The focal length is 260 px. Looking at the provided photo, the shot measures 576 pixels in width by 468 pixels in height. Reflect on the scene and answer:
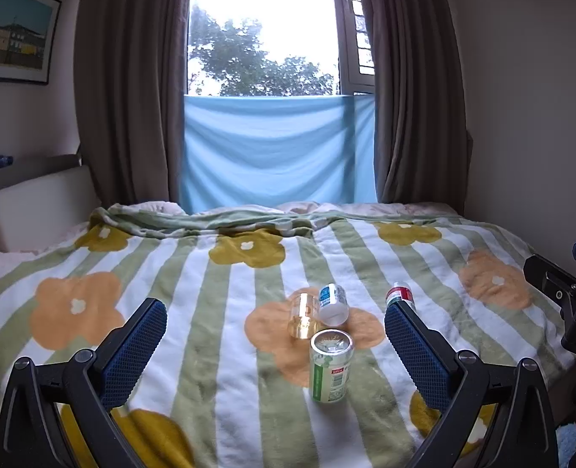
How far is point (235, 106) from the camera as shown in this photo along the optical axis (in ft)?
3.973

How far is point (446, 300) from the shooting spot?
0.530 m

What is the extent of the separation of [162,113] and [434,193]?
148.8 centimetres

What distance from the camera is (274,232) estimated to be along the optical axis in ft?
2.949

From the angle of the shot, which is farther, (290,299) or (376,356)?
(290,299)

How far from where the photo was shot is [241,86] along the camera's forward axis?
47.87 inches

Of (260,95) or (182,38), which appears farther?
(260,95)

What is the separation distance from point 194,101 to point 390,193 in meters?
1.128

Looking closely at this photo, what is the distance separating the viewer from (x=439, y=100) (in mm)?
1121

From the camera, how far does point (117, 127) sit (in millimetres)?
975

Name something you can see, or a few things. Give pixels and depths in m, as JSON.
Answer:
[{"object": "bed", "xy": [175, 391], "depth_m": 0.337}]

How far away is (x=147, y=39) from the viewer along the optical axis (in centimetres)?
82.9

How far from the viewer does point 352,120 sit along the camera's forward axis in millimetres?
1316

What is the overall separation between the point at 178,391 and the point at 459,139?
5.295ft

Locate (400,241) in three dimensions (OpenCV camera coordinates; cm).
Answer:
(36.4, 2.6, 78.7)

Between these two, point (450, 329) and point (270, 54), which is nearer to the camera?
point (450, 329)

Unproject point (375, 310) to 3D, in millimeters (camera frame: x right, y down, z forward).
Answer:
(197, 171, 545)

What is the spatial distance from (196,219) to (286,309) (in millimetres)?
562
